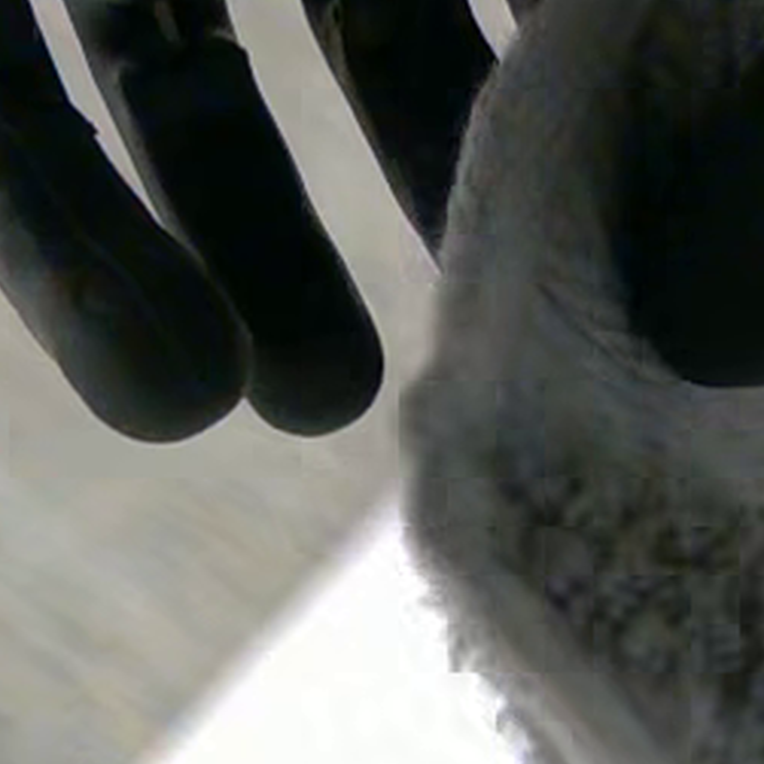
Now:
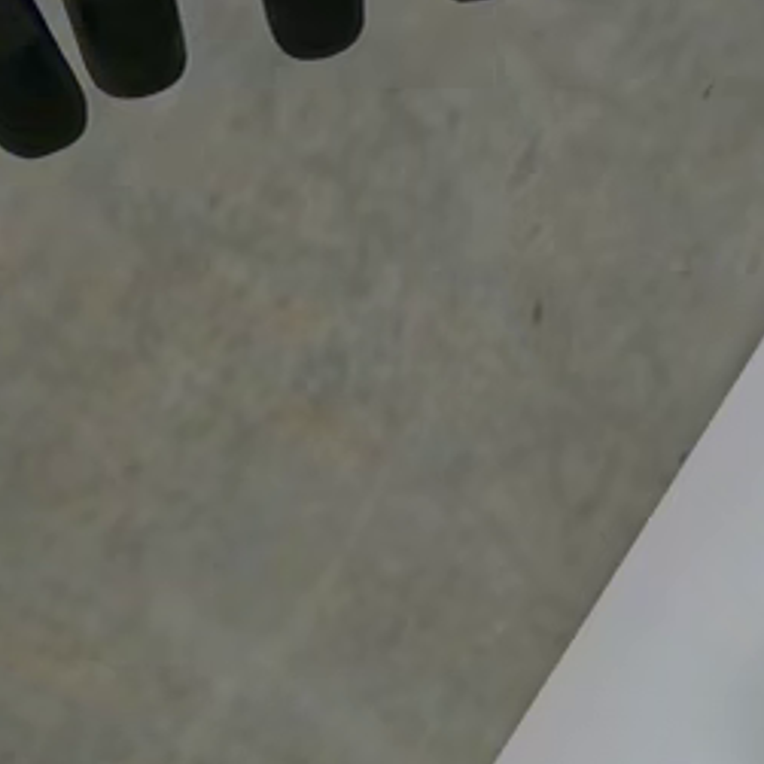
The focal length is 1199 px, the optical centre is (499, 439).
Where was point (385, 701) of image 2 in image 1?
[160, 584]
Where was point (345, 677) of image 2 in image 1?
[128, 557]
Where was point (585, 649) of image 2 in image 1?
[342, 569]
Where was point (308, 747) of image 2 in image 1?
[84, 612]
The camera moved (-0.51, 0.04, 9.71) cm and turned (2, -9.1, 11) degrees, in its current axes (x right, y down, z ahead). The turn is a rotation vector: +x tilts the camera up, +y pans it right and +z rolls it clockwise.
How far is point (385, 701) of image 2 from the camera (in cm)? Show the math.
Same point in image 1: (160, 584)
Lens distortion: small
With the camera's turn undone = (160, 584) rotated by (-2, 9.1, -11) degrees = (393, 664)
Disparity in y = 664 - 701 = -37 px
Pixels from centre = 664 - 439 = 225 px
Depth = (focal length * move down - pixels from centre * move ahead) / disparity = (1199 * 0.04 - 225 * 9.71) / (-37) = (47.96 - 2184.75) / (-37) = -2136.79 / (-37) = 57.8 cm
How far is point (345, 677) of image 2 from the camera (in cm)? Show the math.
Same point in image 1: (128, 557)
Lens distortion: small
With the camera's turn undone = (128, 557) rotated by (-2, 9.1, -11) degrees = (358, 643)
Disparity in y = 643 - 677 = -34 px
Pixels from centre = 643 - 439 = 204 px
Depth = (focal length * move down - pixels from centre * move ahead) / disparity = (1199 * 0.04 - 204 * 9.71) / (-34) = (47.96 - 1980.84) / (-34) = -1932.88 / (-34) = 56.8 cm
